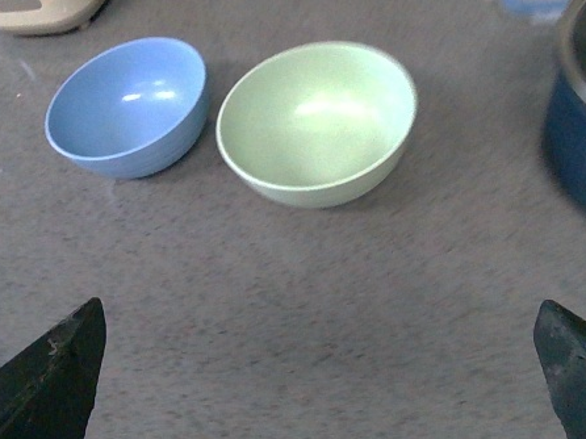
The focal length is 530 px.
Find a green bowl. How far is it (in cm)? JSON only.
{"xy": [314, 124], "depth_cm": 39.8}
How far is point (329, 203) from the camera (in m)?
0.328
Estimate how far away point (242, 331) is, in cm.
32.5
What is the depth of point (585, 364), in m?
0.085
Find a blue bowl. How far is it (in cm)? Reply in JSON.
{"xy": [128, 116], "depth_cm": 45.0}
